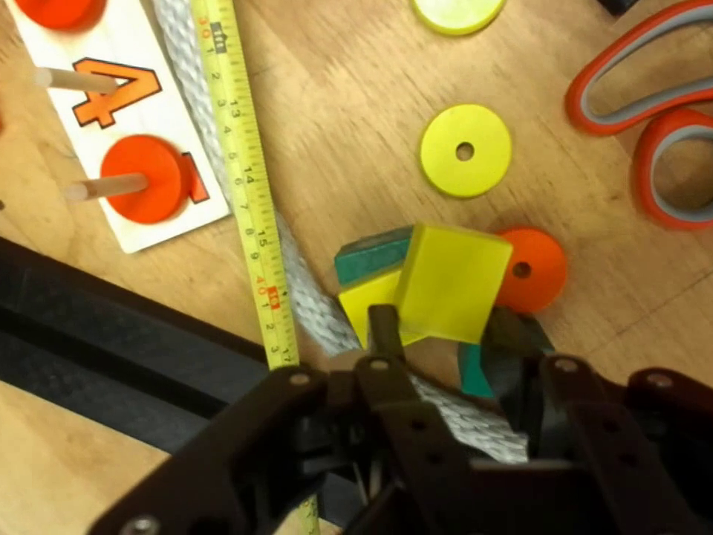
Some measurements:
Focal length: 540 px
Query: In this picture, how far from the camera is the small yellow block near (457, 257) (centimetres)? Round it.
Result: 16 centimetres
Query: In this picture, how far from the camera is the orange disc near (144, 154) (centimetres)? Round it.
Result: 22 centimetres
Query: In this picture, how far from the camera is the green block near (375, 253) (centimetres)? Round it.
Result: 21 centimetres
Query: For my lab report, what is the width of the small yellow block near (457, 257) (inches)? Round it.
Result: 1 inch
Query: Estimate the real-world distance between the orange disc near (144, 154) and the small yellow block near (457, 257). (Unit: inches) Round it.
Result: 5 inches
